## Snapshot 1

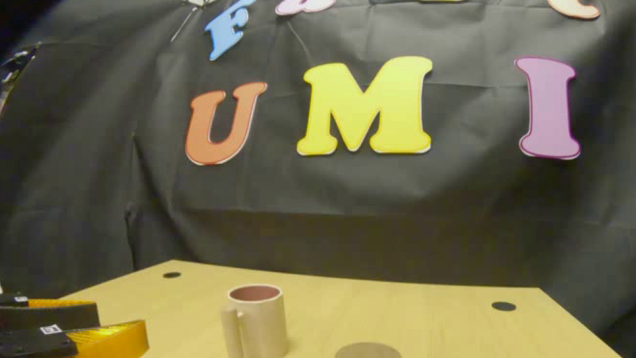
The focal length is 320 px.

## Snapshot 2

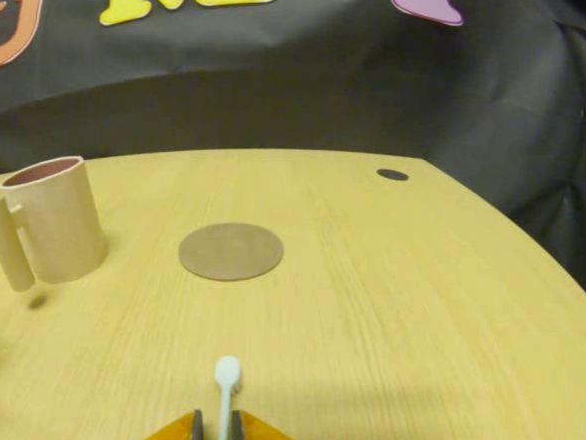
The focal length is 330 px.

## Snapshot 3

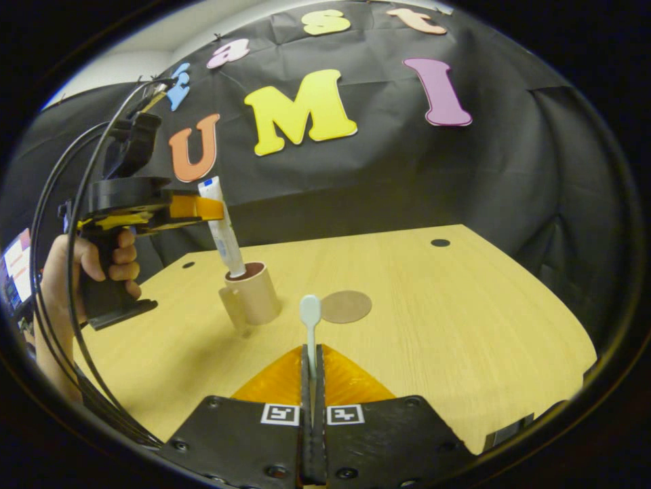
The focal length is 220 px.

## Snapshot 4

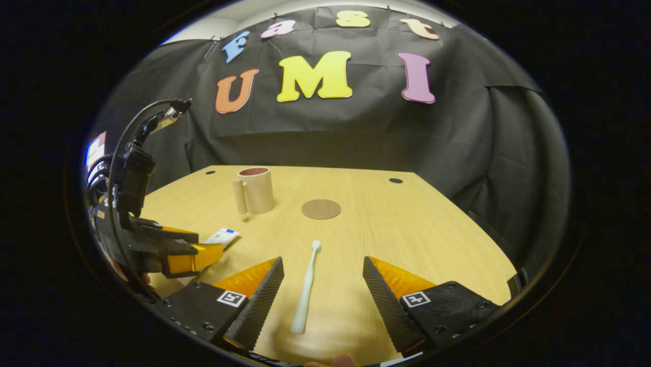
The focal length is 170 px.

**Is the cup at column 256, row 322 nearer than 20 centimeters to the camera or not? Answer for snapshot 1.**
no

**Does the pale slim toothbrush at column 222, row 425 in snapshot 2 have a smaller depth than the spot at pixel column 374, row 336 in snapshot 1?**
yes

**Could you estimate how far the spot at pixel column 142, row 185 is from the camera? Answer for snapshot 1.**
105.5 centimeters

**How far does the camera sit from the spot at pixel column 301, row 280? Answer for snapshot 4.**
18.0 centimeters

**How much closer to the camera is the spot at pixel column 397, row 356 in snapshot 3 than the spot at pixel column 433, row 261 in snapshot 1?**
42.5 centimeters

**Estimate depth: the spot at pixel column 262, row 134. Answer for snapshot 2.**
57.9 centimeters

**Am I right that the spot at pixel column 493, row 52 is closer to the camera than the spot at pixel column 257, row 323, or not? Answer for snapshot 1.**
no

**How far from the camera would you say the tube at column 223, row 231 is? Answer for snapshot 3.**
23.6 centimeters

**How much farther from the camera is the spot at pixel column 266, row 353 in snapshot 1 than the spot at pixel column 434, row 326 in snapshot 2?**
12.8 centimeters

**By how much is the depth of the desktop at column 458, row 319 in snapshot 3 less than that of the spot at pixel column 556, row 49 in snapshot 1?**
31.2 centimeters

